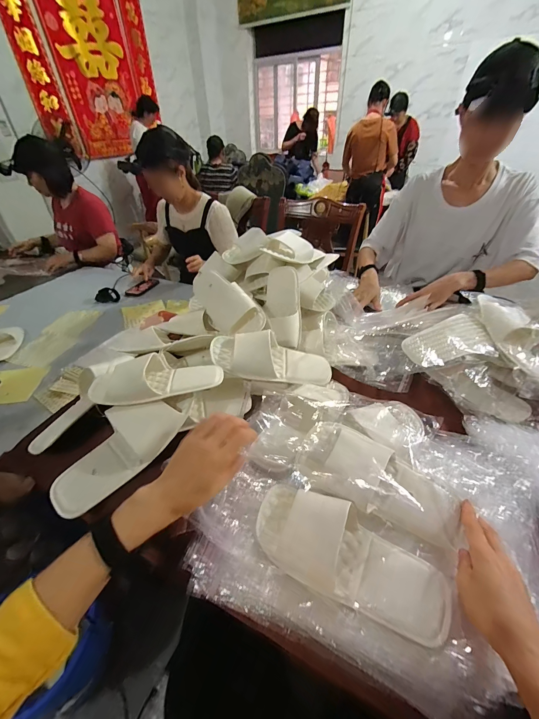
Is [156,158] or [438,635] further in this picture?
[156,158]

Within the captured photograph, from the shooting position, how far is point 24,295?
4.366 feet

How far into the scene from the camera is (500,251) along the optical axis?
36.28 inches

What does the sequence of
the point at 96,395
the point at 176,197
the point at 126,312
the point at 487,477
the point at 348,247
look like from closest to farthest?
the point at 487,477, the point at 96,395, the point at 126,312, the point at 176,197, the point at 348,247

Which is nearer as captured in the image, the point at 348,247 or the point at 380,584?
the point at 380,584

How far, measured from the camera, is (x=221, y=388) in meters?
0.633

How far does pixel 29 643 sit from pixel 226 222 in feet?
4.481

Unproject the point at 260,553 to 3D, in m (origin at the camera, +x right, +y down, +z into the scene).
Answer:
(-0.011, 0.243, 0.369)

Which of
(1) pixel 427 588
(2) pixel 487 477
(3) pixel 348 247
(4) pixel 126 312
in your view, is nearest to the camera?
(1) pixel 427 588

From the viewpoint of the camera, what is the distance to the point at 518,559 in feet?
1.155

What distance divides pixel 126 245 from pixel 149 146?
0.804m

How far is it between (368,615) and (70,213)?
6.505 ft

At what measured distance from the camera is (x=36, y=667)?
0.262 metres

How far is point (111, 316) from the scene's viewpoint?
3.709 ft

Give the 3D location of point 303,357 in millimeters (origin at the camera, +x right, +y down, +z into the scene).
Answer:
(76, -5, 653)

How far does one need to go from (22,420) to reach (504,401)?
42.39 inches

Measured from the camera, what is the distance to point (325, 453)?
431 millimetres

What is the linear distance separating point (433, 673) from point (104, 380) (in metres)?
0.586

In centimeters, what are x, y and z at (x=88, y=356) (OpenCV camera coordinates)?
(-55.7, -1.0, 90.6)

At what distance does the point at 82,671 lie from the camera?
713 mm

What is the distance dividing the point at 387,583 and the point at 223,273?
68.3cm

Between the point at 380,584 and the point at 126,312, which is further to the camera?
the point at 126,312

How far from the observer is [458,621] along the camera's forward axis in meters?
0.315
